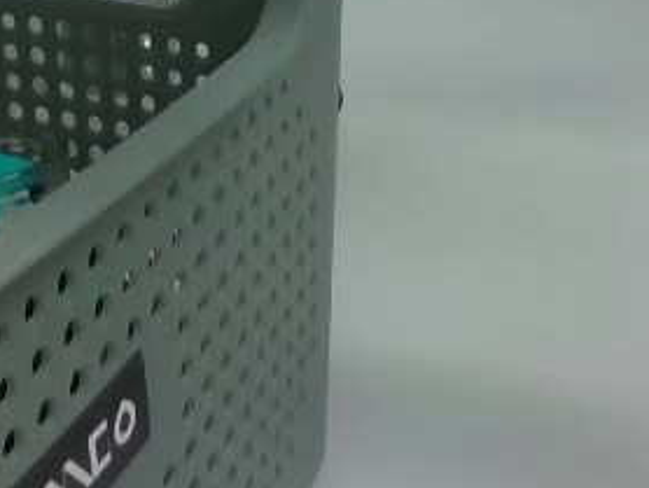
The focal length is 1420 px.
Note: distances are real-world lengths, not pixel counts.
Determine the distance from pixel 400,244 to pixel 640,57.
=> Around 23.9 centimeters.
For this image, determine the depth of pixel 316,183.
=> Around 36.4 centimeters.
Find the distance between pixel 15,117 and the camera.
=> Around 44.9 centimeters.
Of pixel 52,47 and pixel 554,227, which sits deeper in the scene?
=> Pixel 554,227.
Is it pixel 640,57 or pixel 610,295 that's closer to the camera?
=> Pixel 610,295.
